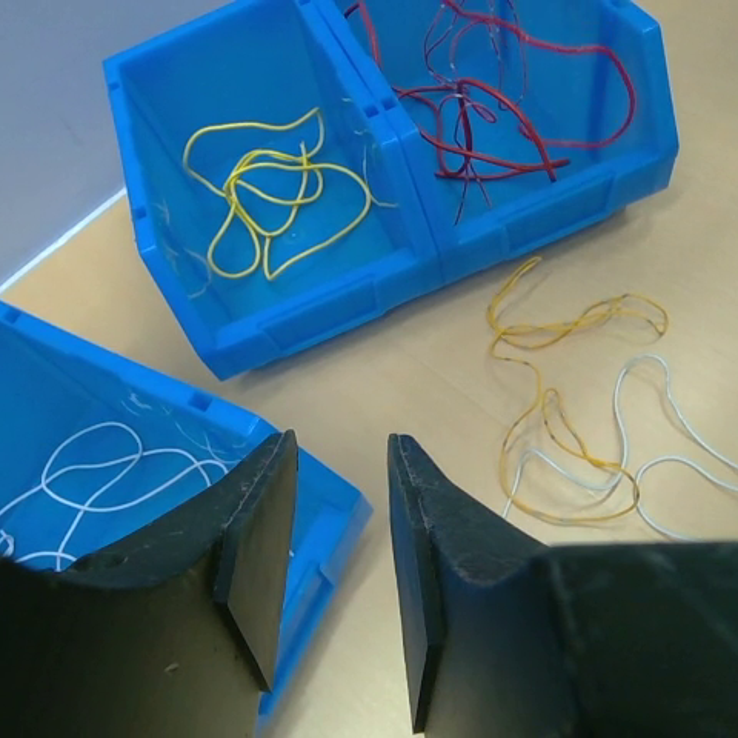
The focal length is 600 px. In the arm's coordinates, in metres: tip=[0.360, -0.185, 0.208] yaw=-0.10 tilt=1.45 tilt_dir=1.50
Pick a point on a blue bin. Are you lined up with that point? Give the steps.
Blue bin: pixel (248, 62)
Spot straight below the gripper: (442, 601)
Error right in the picture ≈ -0.104 m
Error up in the picture ≈ 0.367 m
Picture right, in the arm's axes = (cos(yaw), sin(yaw)) = (cos(-0.10), sin(-0.10)) = (0.995, -0.100)
Picture up, in the arm's axes = (-sin(yaw), cos(yaw)) = (0.100, 0.995)
Move = error right · picture right + error up · picture up = -0.104 · (0.995, -0.100) + 0.367 · (0.100, 0.995) = (-0.067, 0.376) m
New position = tip + move = (0.360, -0.185) + (-0.067, 0.376) = (0.293, 0.191) m
Length of the move = √((-0.067)² + 0.376²) = 0.382 m
Lined up (within 0.02 m)? 0.382 ≥ 0.02, so no
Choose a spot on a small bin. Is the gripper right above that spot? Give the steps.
Small bin: pixel (572, 93)
Spot straight below the gripper: (442, 601)
Error right in the picture ≈ 0.118 m
Error up in the picture ≈ 0.309 m
Picture right, in the arm's axes = (cos(yaw), sin(yaw)) = (cos(-0.10), sin(-0.10)) = (0.995, -0.100)
Picture up, in the arm's axes = (-sin(yaw), cos(yaw)) = (0.100, 0.995)
Move = error right · picture right + error up · picture up = 0.118 · (0.995, -0.100) + 0.309 · (0.100, 0.995) = (0.148, 0.296) m
New position = tip + move = (0.360, -0.185) + (0.148, 0.296) = (0.508, 0.111) m
Length of the move = √(0.148² + 0.296²) = 0.331 m
Lined up (within 0.02 m)? 0.331 ≥ 0.02, so no
